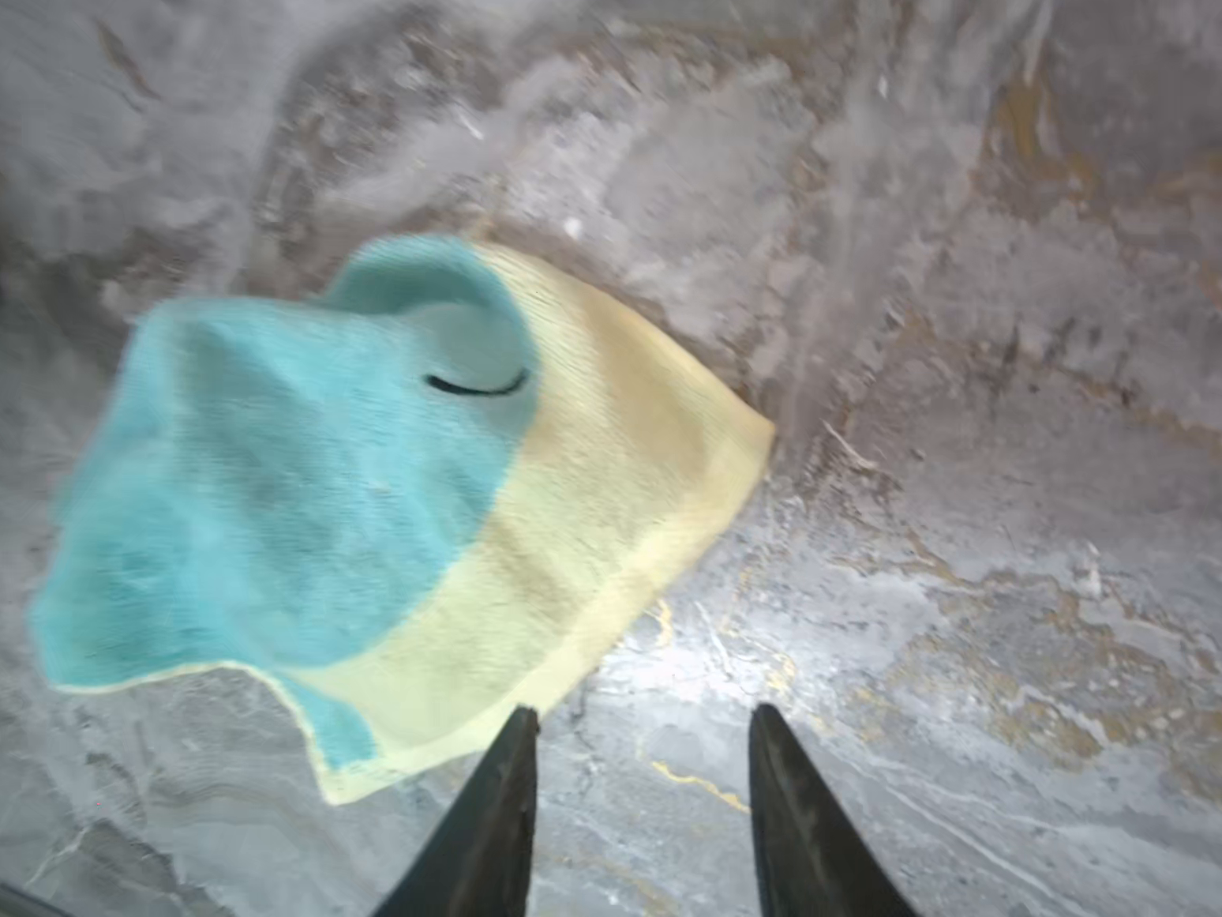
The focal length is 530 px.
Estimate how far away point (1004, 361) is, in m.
0.133
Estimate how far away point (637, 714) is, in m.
0.178
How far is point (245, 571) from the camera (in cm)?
14.9
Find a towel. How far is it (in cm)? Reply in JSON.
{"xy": [396, 484], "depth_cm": 15.0}
